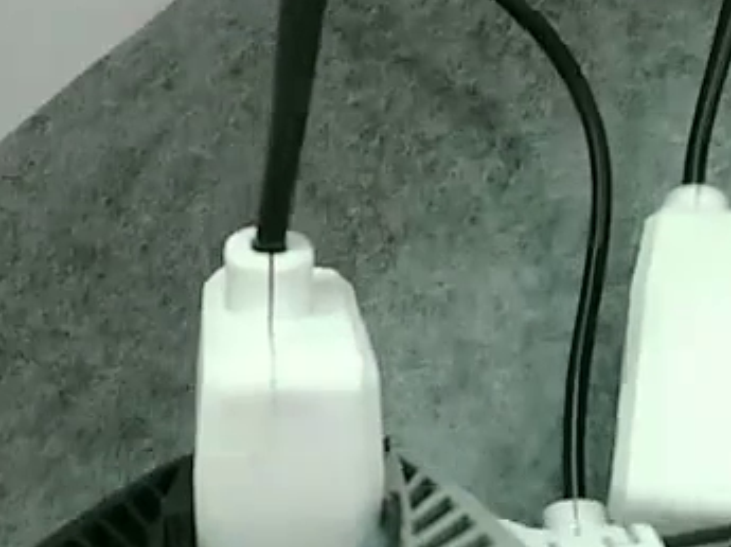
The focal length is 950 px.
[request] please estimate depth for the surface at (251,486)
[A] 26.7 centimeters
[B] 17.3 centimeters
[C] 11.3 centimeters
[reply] C
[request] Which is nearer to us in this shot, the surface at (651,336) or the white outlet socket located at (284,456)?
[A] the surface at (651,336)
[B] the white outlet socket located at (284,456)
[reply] B
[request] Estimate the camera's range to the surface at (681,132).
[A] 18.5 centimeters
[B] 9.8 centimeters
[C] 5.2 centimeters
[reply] A
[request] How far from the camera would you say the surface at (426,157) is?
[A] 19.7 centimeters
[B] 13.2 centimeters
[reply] A
